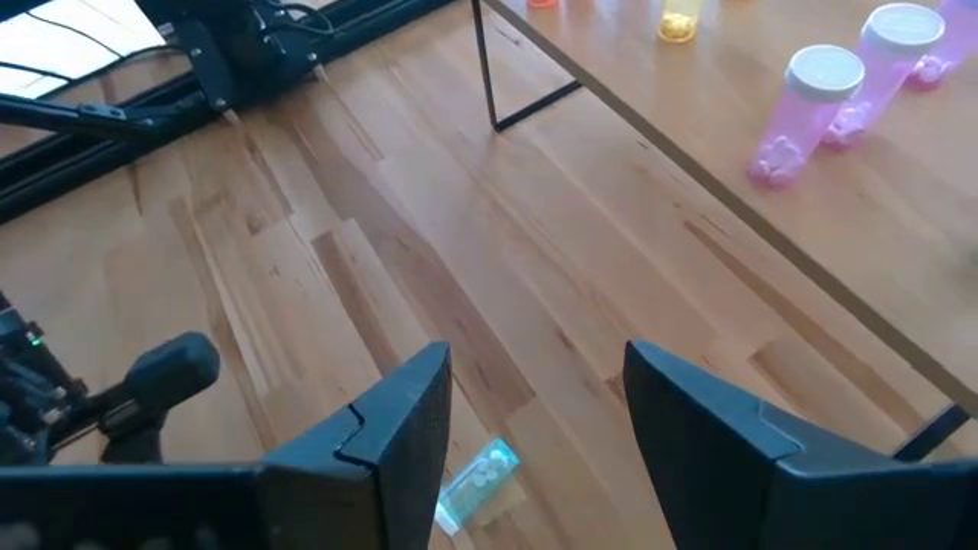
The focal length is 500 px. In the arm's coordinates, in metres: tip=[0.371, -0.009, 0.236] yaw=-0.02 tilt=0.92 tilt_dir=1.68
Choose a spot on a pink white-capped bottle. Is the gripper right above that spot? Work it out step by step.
Pink white-capped bottle: at (827, 71)
Going straight down, the gripper lands at: (575, 503)
Error right in the image ≈ 0.110 m
Error up in the image ≈ 0.126 m
Image right, in the arm's axes = (cos(yaw), sin(yaw)) = (cos(-0.02), sin(-0.02)) = (1.000, -0.020)
Image up, in the arm's axes = (-sin(yaw), cos(yaw)) = (0.020, 1.000)
Move = error right * image right + error up * image up = 0.110 * (1.000, -0.020) + 0.126 * (0.020, 1.000) = (0.113, 0.124) m
Goal = tip + move = (0.371, -0.009) + (0.113, 0.124) = (0.484, 0.115) m
Length of the move = sqrt(0.113^2 + 0.124^2) = 0.168 m
Lined up (within 0.02 m)? 0.168 >= 0.02, so no
